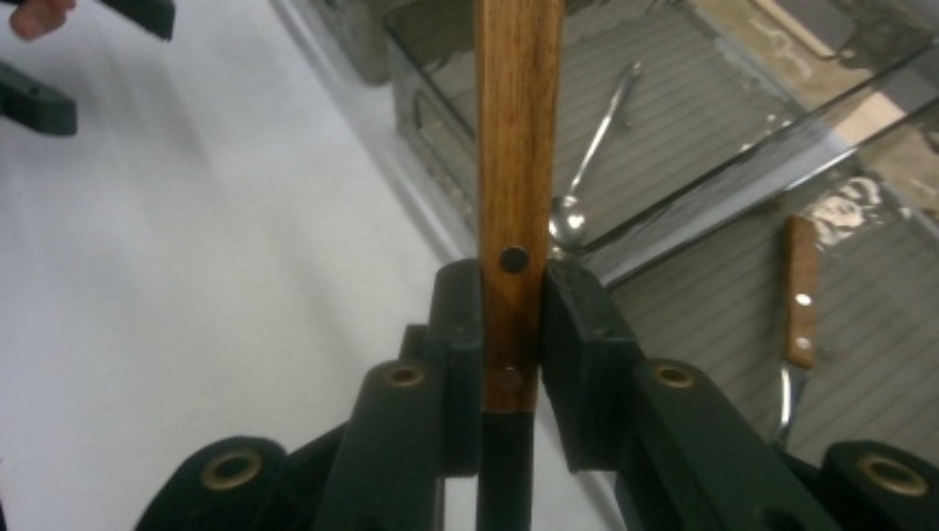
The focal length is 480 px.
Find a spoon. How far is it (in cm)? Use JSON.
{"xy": [565, 224], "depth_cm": 27.8}
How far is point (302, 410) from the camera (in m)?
0.226
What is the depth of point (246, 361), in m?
0.233
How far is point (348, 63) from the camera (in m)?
0.320
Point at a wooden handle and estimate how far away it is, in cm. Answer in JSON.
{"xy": [517, 23], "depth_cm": 7.4}
